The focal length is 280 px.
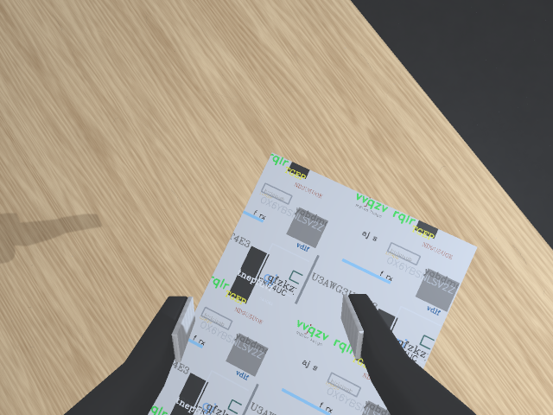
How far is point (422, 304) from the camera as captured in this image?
0.25 m

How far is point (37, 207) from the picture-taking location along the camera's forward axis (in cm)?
27.9

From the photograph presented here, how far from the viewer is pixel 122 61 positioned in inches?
11.22

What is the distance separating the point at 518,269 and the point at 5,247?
493 mm

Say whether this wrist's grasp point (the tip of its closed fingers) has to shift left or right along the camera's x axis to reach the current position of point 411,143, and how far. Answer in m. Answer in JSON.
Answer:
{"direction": "right", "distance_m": 0.132}

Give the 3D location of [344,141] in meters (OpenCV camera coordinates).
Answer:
(0.066, -0.064, 0.267)

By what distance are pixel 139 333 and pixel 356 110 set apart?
30.0 centimetres

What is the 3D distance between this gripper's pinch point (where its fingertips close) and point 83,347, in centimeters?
26.9

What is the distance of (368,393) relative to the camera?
0.25m

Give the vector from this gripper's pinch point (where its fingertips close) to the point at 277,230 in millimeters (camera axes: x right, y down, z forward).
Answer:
(4, -13, 167)

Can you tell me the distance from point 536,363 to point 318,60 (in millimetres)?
342

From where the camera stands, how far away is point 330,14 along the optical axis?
277mm

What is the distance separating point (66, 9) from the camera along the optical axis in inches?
11.51

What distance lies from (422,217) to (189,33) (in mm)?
295

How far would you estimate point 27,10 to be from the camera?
0.29m

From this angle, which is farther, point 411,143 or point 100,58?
point 100,58

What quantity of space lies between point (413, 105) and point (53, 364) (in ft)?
1.41

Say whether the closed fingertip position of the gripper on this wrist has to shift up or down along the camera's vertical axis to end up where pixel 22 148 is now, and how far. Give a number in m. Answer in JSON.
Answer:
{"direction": "up", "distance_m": 0.096}

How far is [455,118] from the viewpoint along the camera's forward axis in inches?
40.67

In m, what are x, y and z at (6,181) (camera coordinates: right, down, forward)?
(-0.276, -0.026, 0.283)

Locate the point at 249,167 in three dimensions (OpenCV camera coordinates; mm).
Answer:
(-27, -39, 271)

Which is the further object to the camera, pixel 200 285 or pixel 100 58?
pixel 100 58

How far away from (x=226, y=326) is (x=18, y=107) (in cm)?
31.0

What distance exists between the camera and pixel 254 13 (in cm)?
28.1
